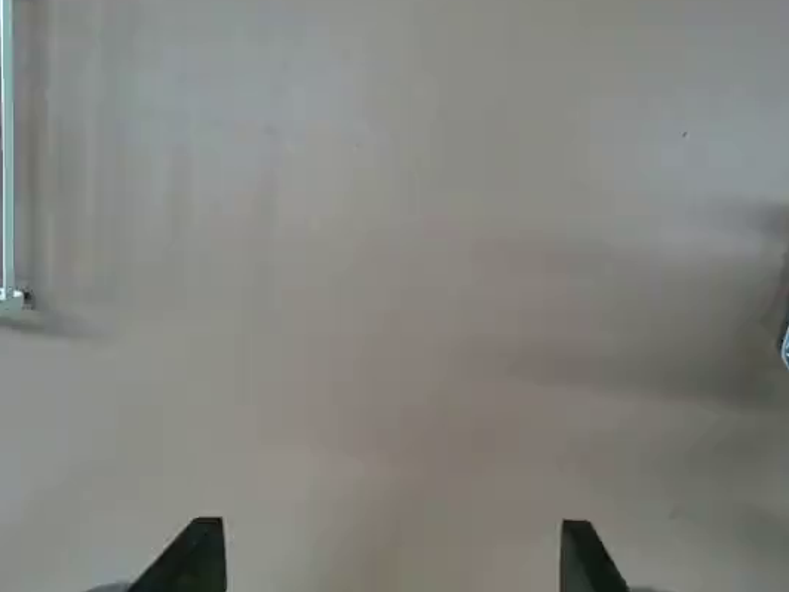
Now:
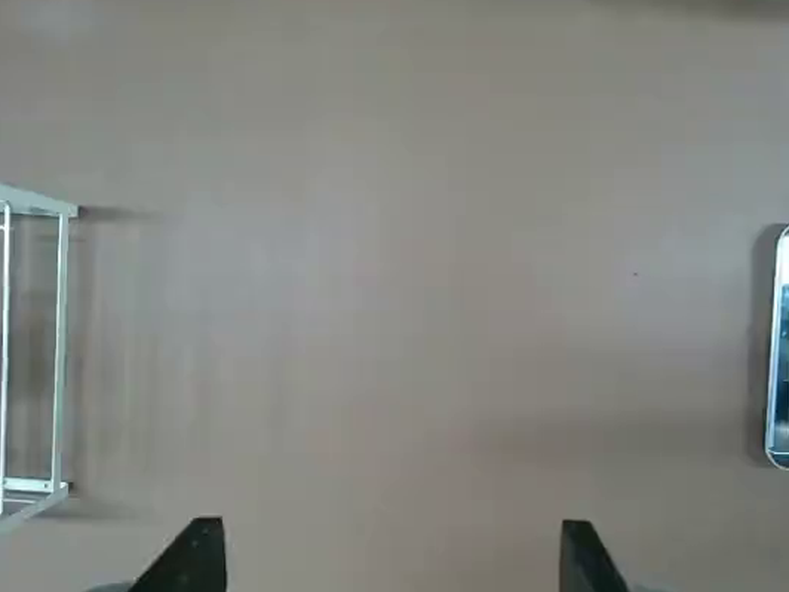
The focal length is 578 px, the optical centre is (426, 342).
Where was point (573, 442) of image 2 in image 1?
[577, 317]
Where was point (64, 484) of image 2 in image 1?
[18, 293]
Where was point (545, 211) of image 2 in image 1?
[594, 42]
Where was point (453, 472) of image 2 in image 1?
[443, 332]
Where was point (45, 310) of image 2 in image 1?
out of view
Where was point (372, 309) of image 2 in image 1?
[376, 136]
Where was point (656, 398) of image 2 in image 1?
[676, 281]
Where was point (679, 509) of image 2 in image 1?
[675, 401]
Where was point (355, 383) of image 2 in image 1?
[347, 221]
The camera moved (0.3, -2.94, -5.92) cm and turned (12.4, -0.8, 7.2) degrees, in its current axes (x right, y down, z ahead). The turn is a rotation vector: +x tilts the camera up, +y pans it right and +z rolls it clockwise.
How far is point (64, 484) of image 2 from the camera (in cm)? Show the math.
Same point in image 1: (18, 293)
Lens distortion: small
Without the rotation = (18, 293) rotated by (-12.4, 0.8, -7.2) degrees = (29, 470)
Disparity in x = 29 - 64 = -35 px
Pixels from centre = 29 - 426 = -397 px
Depth = (focal length * move right - pixels from centre * move ahead) / disparity = (578 * 0.3 - (-397) * (-5.92)) / (-35) = (173.4 - 2350.24) / (-35) = -2176.84 / (-35) = 62.2 cm
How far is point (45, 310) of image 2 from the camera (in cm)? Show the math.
Same point in image 1: out of view, so can't triangulate
Estimated depth ≈ 61.2 cm
